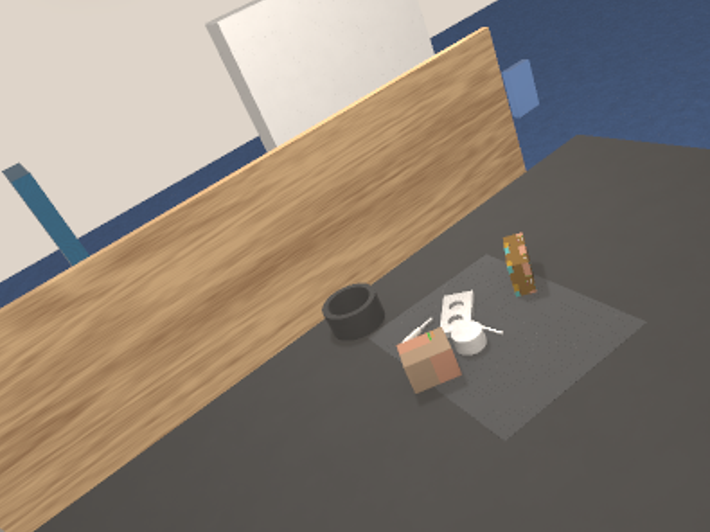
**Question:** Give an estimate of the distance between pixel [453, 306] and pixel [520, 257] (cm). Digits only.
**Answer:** 13.7

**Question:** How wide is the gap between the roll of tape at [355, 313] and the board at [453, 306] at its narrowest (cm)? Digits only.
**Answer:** 10.8

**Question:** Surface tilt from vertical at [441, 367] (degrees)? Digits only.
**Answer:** 0

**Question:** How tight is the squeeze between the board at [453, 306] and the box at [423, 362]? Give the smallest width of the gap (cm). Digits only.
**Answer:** 3.7

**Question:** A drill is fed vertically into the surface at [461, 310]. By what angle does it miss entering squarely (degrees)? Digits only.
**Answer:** 7

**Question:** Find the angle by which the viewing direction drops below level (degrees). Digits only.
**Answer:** 28

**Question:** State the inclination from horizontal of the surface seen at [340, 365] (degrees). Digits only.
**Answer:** 0

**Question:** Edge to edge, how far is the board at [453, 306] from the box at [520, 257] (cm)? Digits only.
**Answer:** 6.7

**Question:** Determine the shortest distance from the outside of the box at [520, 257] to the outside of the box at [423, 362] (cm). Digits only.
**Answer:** 14.5

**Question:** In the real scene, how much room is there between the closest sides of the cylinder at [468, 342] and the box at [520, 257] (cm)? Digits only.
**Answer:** 9.5

